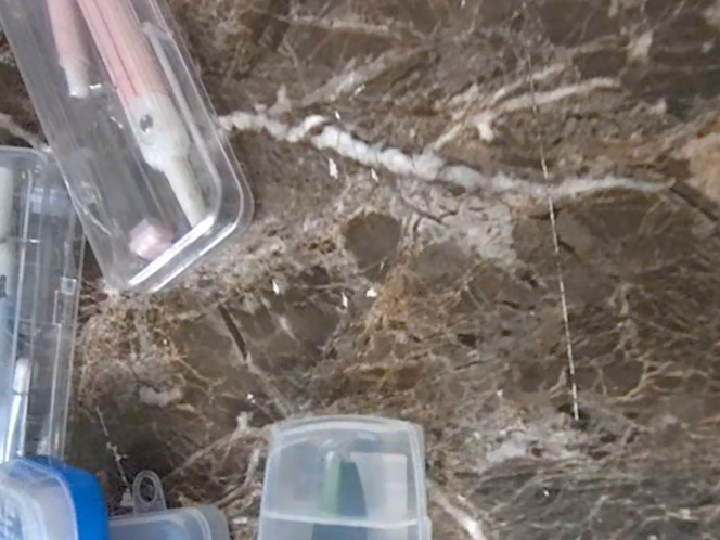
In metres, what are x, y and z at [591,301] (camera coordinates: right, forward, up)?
(0.054, 0.163, -0.007)

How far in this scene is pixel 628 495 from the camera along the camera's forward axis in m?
0.153

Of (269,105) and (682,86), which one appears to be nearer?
(682,86)

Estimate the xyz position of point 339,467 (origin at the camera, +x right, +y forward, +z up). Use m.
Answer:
(-0.004, 0.173, -0.045)

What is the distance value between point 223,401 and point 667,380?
0.404 ft

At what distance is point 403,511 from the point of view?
0.547 ft

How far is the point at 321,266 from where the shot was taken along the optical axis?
0.201 m

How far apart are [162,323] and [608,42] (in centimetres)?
14.3

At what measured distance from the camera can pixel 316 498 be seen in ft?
0.569

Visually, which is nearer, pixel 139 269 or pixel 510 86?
pixel 510 86

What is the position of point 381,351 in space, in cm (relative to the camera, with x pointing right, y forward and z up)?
(0.7, 19.0, -2.0)

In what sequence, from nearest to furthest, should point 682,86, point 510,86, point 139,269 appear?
point 682,86 → point 510,86 → point 139,269

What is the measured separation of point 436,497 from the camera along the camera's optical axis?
178 mm

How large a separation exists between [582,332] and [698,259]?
30 millimetres

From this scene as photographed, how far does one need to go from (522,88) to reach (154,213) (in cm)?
10.4

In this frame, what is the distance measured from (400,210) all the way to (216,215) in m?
0.049

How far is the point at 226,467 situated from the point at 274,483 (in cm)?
3.6

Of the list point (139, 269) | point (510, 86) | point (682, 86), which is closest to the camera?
point (682, 86)

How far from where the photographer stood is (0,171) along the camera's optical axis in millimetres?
252

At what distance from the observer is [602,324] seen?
0.527 ft

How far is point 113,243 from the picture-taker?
0.714 ft

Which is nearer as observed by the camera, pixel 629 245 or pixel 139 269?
pixel 629 245

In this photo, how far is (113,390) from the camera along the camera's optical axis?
0.235 meters
